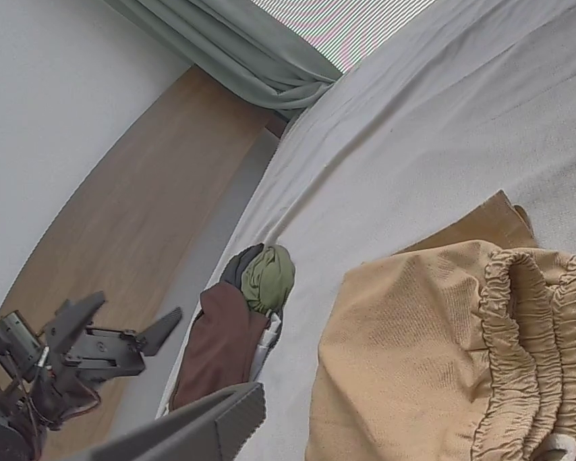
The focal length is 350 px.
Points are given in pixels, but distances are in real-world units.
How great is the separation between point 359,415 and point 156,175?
1.16 metres

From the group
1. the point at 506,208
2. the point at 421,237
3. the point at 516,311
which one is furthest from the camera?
the point at 421,237

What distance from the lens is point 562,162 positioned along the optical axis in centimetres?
21.2

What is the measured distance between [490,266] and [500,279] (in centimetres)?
1.7

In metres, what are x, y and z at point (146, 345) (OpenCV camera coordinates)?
(-0.162, 0.124, 0.393)

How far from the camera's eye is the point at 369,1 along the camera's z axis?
3.603 ft

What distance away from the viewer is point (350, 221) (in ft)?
1.65

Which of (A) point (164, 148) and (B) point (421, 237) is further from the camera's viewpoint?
(A) point (164, 148)

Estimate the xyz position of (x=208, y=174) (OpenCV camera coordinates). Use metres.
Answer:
(-0.290, -0.195, 1.300)

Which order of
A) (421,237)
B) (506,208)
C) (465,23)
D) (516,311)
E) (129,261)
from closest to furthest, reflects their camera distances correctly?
(516,311) < (506,208) < (421,237) < (465,23) < (129,261)

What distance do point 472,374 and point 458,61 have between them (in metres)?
0.51

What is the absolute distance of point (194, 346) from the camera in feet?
2.15

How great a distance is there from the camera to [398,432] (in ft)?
0.57

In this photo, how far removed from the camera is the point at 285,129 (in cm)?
143.6

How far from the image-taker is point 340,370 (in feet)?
0.86

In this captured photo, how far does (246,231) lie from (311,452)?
2.559 feet

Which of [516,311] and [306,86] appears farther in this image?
[306,86]

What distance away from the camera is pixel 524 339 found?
159mm

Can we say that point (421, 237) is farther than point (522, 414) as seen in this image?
Yes

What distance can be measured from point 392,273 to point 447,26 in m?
0.67

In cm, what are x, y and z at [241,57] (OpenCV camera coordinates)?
(-20.8, -64.5, 130.5)

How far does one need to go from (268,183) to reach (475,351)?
38.86 inches

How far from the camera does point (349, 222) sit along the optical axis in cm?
50.0
